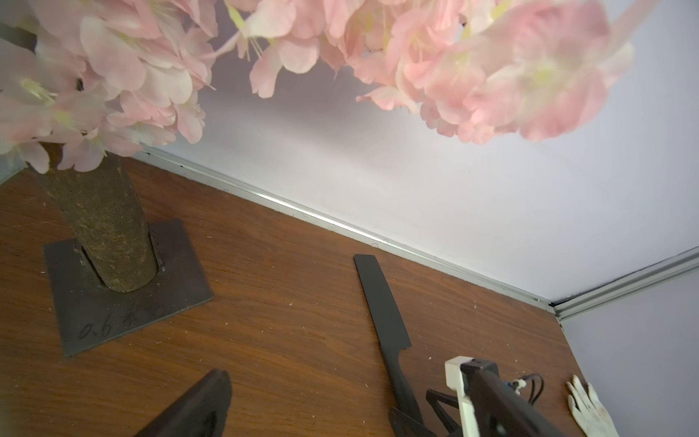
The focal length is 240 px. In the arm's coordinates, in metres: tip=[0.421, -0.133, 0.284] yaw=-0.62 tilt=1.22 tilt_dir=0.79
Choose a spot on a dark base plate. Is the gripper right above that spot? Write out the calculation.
Dark base plate: at (125, 295)
Going straight down, the gripper lands at: (256, 429)
Gap right in the image ≈ -0.183 m
Gap up in the image ≈ 0.117 m
Image right, in the arm's axes = (cos(yaw), sin(yaw)) = (cos(-0.62), sin(-0.62)) = (0.814, -0.581)
Image up, in the arm's axes = (-sin(yaw), cos(yaw)) = (0.581, 0.814)
Move = gap right × image right + gap up × image up = -0.183 × (0.814, -0.581) + 0.117 × (0.581, 0.814) = (-0.081, 0.202) m
Target = tip + move = (0.421, -0.133) + (-0.081, 0.202) = (0.340, 0.069) m
Length of the move = √((-0.081)² + 0.202²) = 0.218 m
Lined up (within 0.02 m)? 0.218 ≥ 0.02, so no
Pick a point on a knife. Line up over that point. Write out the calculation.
Knife: at (381, 302)
Going straight down, the gripper lands at: (256, 429)
Gap right in the image ≈ 0.176 m
Gap up in the image ≈ 0.174 m
Image right, in the arm's axes = (cos(yaw), sin(yaw)) = (cos(-0.62), sin(-0.62)) = (0.814, -0.581)
Image up, in the arm's axes = (-sin(yaw), cos(yaw)) = (0.581, 0.814)
Move = gap right × image right + gap up × image up = 0.176 × (0.814, -0.581) + 0.174 × (0.581, 0.814) = (0.244, 0.039) m
Target = tip + move = (0.421, -0.133) + (0.244, 0.039) = (0.665, -0.094) m
Length of the move = √(0.244² + 0.039²) = 0.247 m
Lined up already (within 0.02 m)? 0.247 ≥ 0.02, so no
